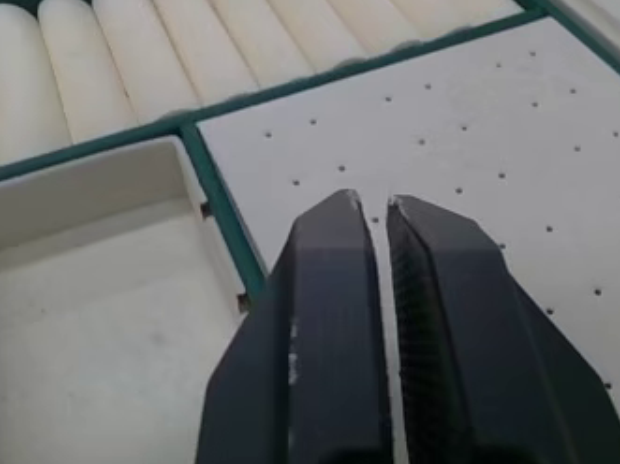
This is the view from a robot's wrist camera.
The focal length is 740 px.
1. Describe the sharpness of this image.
Slightly soft and grainy.
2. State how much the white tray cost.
The photo can't show what the tray cost.
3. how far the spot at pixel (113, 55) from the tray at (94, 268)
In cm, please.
5.9 cm
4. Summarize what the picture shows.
A dark two-fingered gripper points toward a white panel with small holes, next to a shallow white tray and a row of cream-colored cylinders, with green strips between them.
